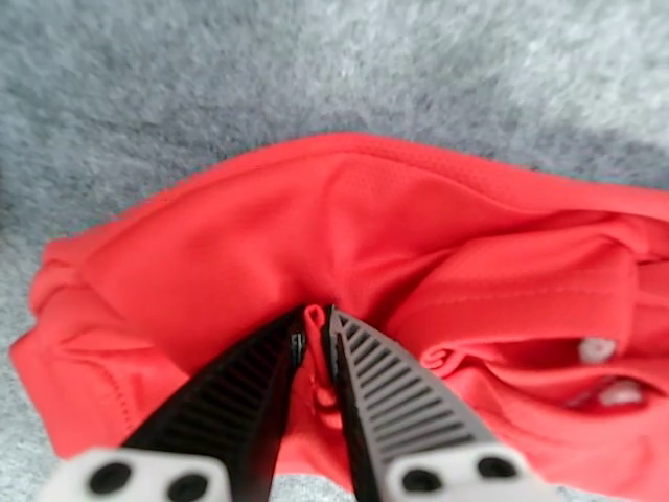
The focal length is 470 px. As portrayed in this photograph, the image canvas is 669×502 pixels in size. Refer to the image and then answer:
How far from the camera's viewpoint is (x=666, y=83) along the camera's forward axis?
0.103 meters

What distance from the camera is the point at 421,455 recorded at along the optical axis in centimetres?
7.8

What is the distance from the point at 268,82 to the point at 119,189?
0.049 m

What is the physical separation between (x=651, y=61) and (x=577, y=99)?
16 mm

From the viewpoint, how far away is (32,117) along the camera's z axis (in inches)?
4.35

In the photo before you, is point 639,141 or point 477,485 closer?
point 477,485

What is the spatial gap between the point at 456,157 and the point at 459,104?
0.012 meters

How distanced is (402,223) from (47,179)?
0.297 ft

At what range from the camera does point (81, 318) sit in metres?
0.122

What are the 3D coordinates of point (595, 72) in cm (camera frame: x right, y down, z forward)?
(5.7, -3.9, 10.3)

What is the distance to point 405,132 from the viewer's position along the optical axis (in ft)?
0.364

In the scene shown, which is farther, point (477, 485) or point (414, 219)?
point (414, 219)

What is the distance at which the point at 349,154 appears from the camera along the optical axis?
11.0 cm

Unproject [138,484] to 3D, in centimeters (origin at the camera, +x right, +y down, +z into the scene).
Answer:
(-2.9, 3.4, 7.0)

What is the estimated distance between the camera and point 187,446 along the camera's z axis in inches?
3.12

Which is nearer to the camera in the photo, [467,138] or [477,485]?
[477,485]

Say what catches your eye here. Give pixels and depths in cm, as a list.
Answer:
- red shirt [346, 229]: 11.9 cm

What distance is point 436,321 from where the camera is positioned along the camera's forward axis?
0.119m
